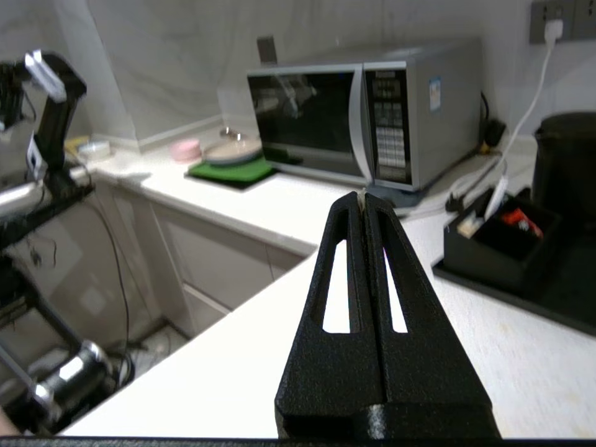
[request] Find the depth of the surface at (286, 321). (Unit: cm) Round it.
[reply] about 60 centimeters
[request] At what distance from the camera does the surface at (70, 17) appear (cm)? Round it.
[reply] about 152 centimeters
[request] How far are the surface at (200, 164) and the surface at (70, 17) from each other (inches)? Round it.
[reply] about 31 inches
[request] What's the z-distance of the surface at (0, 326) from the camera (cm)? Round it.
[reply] about 116 centimeters
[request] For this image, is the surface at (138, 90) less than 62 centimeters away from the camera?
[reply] no
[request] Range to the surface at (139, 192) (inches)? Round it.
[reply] about 52 inches
